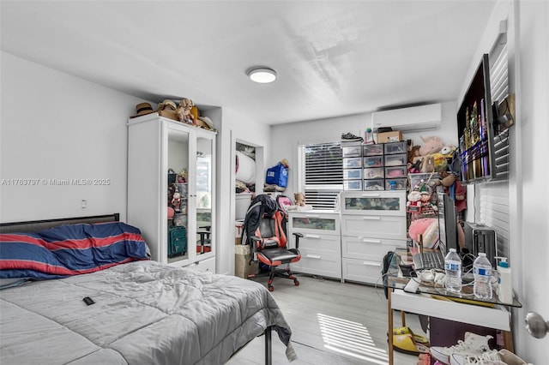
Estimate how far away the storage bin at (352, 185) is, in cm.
402.3
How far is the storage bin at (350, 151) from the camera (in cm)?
404.5
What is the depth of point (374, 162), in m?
3.858
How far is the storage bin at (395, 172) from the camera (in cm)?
373.4
